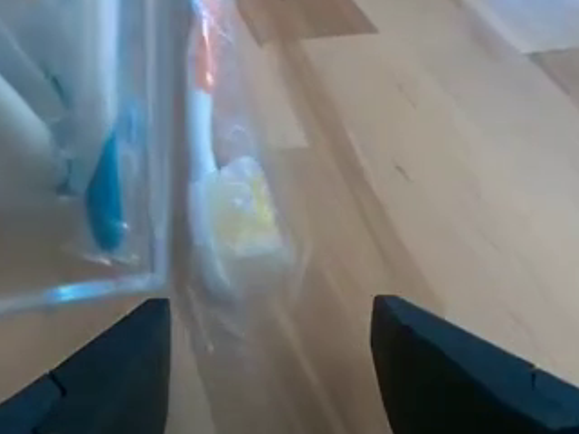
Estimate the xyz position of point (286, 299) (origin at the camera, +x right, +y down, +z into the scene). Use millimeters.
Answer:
(-1, 17, 122)

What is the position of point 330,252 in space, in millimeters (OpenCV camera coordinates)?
(9, 8, 132)

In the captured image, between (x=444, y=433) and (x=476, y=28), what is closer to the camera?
(x=444, y=433)

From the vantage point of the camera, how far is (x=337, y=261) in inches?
5.15

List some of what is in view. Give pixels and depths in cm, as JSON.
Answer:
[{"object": "wrapped toothbrush", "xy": [218, 199], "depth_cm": 13.4}]

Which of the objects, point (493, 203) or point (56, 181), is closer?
point (56, 181)

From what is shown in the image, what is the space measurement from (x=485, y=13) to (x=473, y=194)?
98 millimetres

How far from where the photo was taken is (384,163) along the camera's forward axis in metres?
0.15

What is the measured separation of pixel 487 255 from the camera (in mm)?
138

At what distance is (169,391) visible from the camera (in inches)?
4.09

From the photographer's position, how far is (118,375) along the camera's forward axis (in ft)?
0.23

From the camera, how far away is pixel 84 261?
11.9 cm

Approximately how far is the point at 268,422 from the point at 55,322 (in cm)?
4.5

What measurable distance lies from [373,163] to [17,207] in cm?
8.8

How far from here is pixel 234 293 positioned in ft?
0.39

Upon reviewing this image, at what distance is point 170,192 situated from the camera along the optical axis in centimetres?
13.3

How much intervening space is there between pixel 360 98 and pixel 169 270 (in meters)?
0.08

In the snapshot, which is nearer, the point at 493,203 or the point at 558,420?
the point at 558,420
